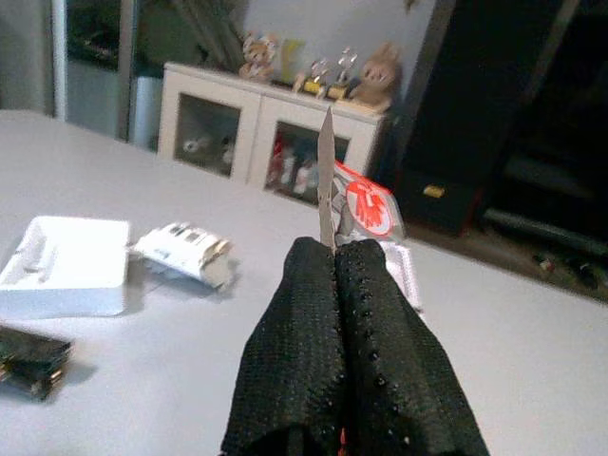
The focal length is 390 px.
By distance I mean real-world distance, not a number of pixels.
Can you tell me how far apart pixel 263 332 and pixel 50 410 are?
0.294 m

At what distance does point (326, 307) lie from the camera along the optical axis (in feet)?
0.223

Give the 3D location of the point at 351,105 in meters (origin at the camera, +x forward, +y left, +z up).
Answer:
(1.136, -0.146, 0.351)

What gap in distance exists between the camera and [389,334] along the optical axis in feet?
0.207

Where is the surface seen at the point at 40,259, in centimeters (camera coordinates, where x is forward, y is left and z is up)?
(41.4, 28.4, -3.9)

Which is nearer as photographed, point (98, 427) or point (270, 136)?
point (98, 427)

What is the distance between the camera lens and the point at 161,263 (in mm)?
415

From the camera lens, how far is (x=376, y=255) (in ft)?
0.285

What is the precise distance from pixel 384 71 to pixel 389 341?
4.461 ft

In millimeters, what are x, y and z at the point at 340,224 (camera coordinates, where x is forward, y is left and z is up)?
(138, -14, 0)

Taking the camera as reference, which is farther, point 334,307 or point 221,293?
point 221,293

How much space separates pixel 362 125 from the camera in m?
1.096

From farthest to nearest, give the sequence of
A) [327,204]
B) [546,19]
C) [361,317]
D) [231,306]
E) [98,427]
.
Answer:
[546,19] > [231,306] > [98,427] > [327,204] > [361,317]

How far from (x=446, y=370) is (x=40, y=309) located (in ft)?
1.275

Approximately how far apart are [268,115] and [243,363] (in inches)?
46.33

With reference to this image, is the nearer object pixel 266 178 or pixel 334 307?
pixel 334 307

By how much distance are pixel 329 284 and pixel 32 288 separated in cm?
35.9

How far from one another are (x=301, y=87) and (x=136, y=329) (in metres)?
1.176

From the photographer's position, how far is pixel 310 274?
0.252 feet

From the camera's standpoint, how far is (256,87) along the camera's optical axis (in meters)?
1.169

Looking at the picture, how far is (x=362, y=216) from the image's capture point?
0.154 metres

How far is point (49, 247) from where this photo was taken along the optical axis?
0.441 m

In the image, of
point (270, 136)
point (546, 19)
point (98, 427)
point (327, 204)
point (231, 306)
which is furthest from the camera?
point (270, 136)
